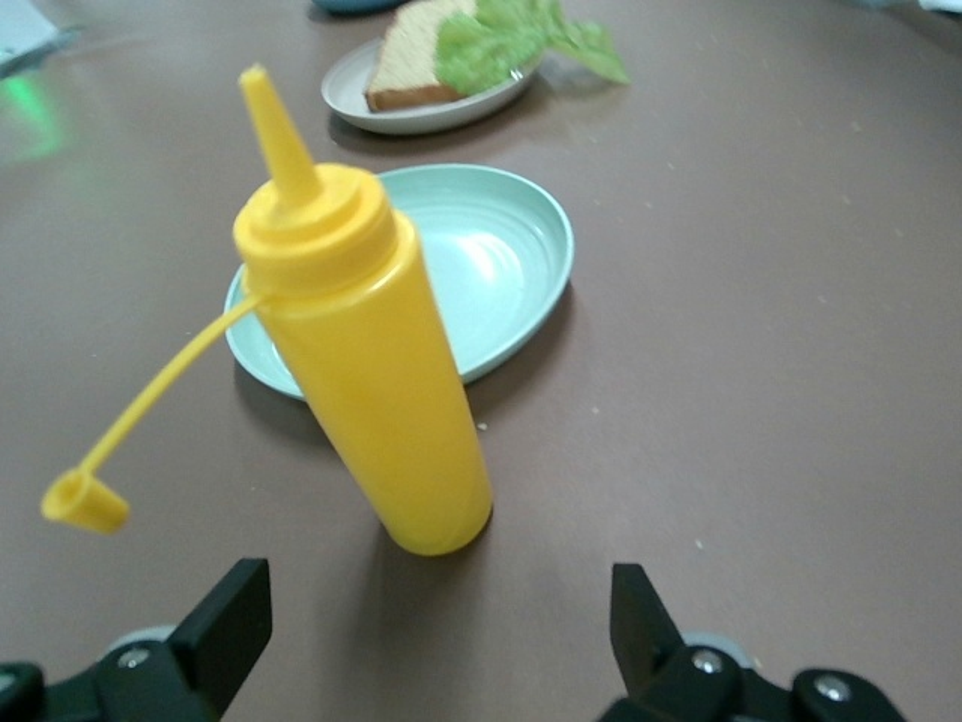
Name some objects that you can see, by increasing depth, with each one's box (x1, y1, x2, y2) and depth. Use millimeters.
1. yellow squeeze bottle: [42, 66, 492, 555]; 133 mm
2. light blue plate: [227, 164, 574, 399]; 351 mm
3. green lettuce leaf: [436, 0, 630, 95]; 489 mm
4. bread slice: [364, 0, 476, 111]; 508 mm
5. white plate: [322, 39, 537, 135]; 532 mm

